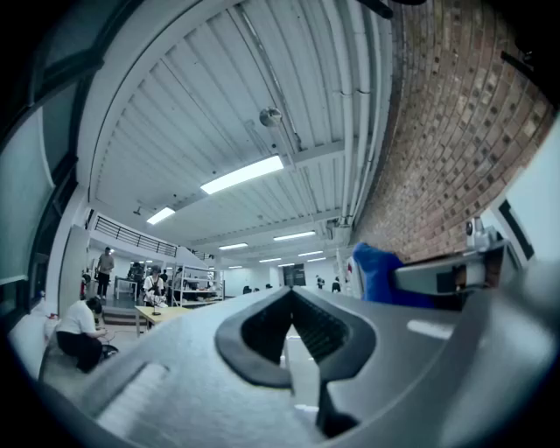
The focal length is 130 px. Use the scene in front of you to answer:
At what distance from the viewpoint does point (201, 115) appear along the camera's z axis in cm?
102.3

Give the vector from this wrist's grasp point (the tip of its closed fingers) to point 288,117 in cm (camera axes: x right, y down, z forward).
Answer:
(2.3, -119.7, 110.4)

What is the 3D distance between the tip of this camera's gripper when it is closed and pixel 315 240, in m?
4.490

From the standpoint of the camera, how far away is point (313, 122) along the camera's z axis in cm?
127.2

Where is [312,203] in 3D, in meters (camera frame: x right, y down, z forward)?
(0.603, -0.413, 2.836)

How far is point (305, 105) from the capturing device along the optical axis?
1.094 meters

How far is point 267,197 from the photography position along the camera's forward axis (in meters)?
2.520

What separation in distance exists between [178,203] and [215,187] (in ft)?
4.853

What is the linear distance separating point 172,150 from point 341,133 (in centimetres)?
221.4

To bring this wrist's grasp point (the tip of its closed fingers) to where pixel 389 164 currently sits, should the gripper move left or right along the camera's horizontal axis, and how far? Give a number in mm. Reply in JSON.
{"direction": "right", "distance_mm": 1123}

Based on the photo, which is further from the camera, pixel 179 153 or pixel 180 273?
pixel 180 273

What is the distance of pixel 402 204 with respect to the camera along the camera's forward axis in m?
1.096

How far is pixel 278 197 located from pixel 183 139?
71.77 inches

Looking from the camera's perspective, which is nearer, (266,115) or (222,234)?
(266,115)

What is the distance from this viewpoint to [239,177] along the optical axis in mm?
1491

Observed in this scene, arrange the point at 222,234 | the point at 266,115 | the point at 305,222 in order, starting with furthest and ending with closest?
the point at 222,234 > the point at 305,222 > the point at 266,115

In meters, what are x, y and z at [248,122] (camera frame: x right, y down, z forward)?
(-0.399, -1.098, 1.207)

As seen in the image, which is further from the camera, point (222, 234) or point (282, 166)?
point (222, 234)

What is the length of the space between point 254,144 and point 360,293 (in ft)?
7.387

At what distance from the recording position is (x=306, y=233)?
11.326 feet

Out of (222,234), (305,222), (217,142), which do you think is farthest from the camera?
(222,234)

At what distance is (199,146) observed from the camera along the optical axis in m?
1.356

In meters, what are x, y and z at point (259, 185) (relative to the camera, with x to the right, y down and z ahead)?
(-0.448, -0.627, 2.198)

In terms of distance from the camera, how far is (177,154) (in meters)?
1.368

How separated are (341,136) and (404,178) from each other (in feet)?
3.071

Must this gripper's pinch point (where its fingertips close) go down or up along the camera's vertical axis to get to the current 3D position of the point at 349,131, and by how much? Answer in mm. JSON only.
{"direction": "up", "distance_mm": 904}

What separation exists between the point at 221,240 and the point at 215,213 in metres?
1.438
